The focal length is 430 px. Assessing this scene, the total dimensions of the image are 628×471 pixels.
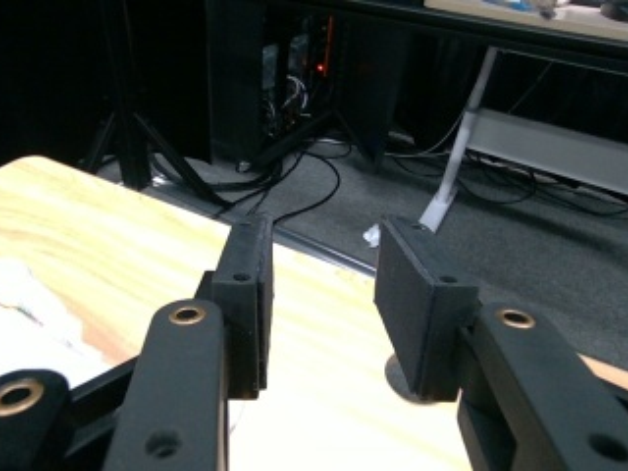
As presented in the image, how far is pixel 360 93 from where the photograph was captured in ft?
5.479

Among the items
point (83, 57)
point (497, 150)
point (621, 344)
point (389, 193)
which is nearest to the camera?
point (621, 344)

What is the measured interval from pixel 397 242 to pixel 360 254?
4.232 ft

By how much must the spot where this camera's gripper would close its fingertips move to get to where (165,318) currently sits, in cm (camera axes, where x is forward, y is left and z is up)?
(-4.7, 2.6, -0.7)

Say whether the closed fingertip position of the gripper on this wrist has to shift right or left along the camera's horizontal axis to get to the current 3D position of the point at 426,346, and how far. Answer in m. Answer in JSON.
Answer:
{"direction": "right", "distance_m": 0.018}

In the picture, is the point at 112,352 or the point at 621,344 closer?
the point at 112,352

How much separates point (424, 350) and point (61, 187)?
53.9cm

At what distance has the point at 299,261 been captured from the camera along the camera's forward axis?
0.430m

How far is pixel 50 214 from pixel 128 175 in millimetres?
923

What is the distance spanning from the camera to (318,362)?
0.341 m

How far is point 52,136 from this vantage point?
128.9 cm

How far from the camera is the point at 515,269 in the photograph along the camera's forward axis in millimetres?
1381

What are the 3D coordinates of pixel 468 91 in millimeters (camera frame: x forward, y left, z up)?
(1723, -610, 573)

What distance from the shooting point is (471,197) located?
5.559 feet

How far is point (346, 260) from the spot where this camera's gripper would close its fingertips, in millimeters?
1240

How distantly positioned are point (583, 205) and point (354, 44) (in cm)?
109.9

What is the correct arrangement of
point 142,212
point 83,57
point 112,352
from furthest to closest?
point 83,57 → point 142,212 → point 112,352

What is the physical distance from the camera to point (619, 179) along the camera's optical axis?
1347 millimetres

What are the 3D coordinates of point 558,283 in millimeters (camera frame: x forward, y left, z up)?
(1350, -752, -148)

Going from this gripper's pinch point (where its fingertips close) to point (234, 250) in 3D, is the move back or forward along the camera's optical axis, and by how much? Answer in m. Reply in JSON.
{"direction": "back", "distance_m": 0.027}

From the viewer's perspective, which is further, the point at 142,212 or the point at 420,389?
the point at 142,212

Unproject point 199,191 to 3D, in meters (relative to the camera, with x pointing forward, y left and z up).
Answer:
(1.422, 0.388, 0.149)

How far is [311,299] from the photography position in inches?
15.48

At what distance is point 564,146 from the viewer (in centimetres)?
136.7

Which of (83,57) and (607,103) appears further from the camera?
(607,103)

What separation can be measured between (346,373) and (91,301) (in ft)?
0.762

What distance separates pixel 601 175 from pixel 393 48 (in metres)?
0.758
